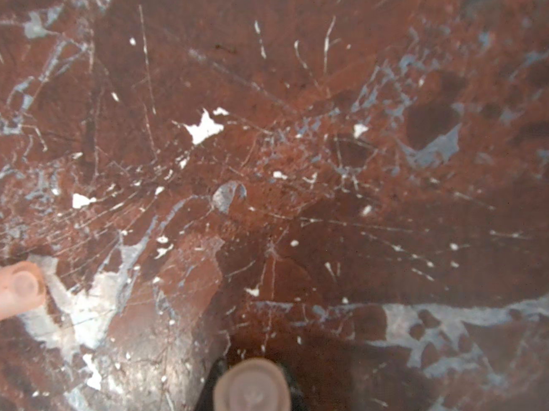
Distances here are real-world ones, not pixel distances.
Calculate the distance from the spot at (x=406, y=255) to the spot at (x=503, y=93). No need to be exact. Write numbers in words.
Six centimetres
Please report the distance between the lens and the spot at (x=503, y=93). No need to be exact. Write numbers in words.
Ten centimetres
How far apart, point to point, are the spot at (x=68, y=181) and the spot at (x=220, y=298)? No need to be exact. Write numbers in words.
Seven centimetres
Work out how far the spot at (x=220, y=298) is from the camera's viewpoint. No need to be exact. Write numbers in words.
Ten centimetres
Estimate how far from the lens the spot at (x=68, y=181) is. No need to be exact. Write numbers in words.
Nine centimetres
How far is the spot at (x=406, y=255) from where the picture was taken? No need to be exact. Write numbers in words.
Ten centimetres
